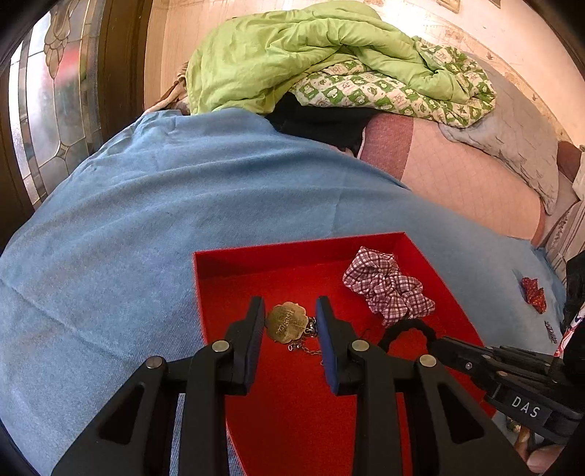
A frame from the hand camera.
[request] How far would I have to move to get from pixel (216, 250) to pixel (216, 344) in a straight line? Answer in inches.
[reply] approx. 3.9 inches
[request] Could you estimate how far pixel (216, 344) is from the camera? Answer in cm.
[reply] approx. 8.0 centimetres
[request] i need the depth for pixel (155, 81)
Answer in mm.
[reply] approx. 634 millimetres
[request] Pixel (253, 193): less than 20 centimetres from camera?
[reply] nope
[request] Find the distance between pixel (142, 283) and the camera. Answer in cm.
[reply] approx. 16.5 centimetres
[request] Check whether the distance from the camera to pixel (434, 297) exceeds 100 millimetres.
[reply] yep
